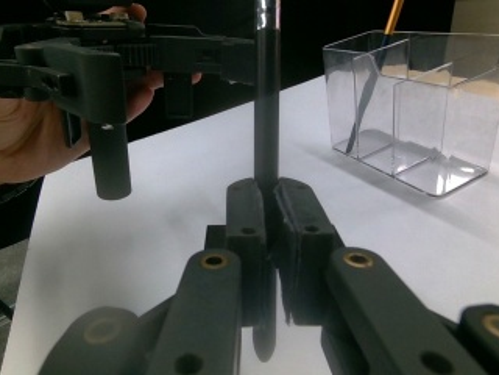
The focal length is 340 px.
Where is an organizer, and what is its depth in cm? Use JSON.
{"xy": [417, 83], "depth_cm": 22.1}
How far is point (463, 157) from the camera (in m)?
0.24
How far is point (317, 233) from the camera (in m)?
0.07
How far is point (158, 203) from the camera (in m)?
0.33
